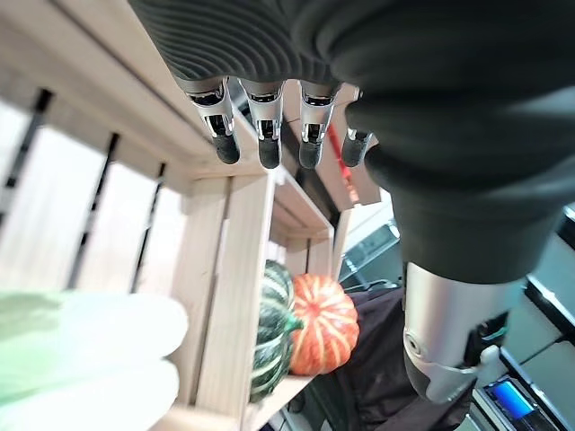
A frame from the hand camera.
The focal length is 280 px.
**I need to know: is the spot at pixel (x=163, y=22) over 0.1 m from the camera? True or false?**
False

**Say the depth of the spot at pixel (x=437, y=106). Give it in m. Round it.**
0.05 m

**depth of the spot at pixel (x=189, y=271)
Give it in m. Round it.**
0.43 m

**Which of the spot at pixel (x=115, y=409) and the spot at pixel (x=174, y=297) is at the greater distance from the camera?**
The spot at pixel (x=174, y=297)

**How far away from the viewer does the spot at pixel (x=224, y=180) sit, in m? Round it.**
0.45 m

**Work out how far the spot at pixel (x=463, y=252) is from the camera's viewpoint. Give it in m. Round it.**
0.07 m

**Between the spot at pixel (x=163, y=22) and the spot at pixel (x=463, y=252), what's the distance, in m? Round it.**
0.09 m

